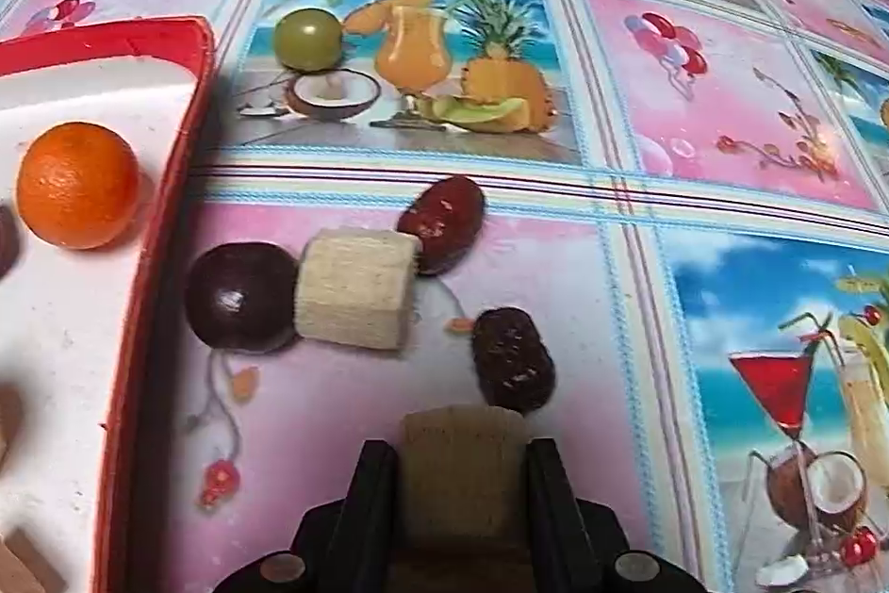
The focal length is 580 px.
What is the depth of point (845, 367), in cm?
16.3
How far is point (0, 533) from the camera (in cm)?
10.0
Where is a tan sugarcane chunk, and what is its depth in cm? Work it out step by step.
Pixel: (461, 478)
Edge pixels: (463, 405), (463, 548)
Size in pixels = 548 − 405 = 143 px
Physical size ≈ 2.8 cm
Distance from the camera = focal length × physical size / size in pixels = 580 × 2.8 / 143 = 11.4 cm
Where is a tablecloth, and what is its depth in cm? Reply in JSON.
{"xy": [723, 96], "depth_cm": 22.6}
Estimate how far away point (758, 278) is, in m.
0.175
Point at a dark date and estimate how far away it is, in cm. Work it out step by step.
Pixel: (511, 357)
Edge pixels: (494, 308), (529, 415)
Size in pixels = √((529 − 494)² + (415 − 308)²) = 113 px
Physical size ≈ 2.7 cm
Distance from the camera = focal length × physical size / size in pixels = 580 × 2.7 / 113 = 13.9 cm
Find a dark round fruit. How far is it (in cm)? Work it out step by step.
Pixel: (239, 296)
Edge pixels: (239, 352), (241, 241)
Size in pixels = √((241 − 239)² + (352 − 241)²) = 111 px
Physical size ≈ 2.6 cm
Distance from the camera = focal length × physical size / size in pixels = 580 × 2.6 / 111 = 13.6 cm
